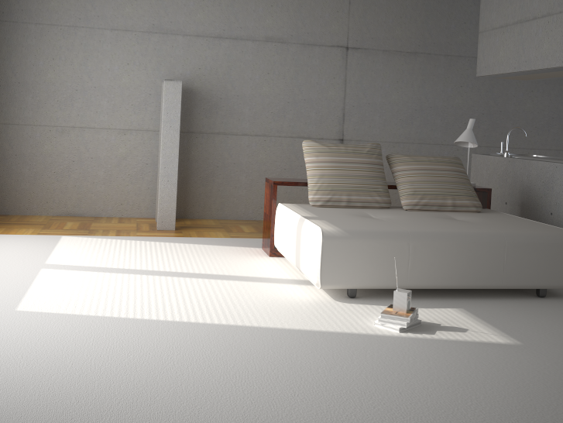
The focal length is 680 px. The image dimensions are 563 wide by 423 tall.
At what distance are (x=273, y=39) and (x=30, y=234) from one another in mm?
3812

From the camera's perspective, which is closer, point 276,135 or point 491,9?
point 491,9

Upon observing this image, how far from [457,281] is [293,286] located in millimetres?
1239

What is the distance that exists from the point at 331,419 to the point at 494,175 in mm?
5525

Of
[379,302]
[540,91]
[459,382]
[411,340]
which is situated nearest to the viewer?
[459,382]

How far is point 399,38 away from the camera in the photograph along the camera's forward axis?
354 inches

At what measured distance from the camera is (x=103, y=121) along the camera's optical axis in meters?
8.35

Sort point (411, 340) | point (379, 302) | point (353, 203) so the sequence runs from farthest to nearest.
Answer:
1. point (353, 203)
2. point (379, 302)
3. point (411, 340)

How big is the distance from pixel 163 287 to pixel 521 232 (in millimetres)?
2767

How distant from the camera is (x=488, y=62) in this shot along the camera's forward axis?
316 inches

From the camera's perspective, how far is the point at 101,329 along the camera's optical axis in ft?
13.5

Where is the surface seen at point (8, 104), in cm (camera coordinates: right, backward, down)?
(-326, -810, -127)

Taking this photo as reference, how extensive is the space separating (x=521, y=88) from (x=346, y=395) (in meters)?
7.31

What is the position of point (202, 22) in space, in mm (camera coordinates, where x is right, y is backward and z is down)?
(-996, -8429, -2369)

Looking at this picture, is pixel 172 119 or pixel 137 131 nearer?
pixel 172 119

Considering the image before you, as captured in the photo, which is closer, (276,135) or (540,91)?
(276,135)

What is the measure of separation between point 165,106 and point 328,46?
8.16 ft

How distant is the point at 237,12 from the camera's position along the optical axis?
850 centimetres

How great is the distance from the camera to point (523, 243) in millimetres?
5274

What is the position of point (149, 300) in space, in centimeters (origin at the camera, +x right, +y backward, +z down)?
(-90, -478, 61)

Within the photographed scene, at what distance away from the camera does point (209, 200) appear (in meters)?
8.76

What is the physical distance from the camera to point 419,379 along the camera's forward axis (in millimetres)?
3572

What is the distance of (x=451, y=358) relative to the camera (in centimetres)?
392
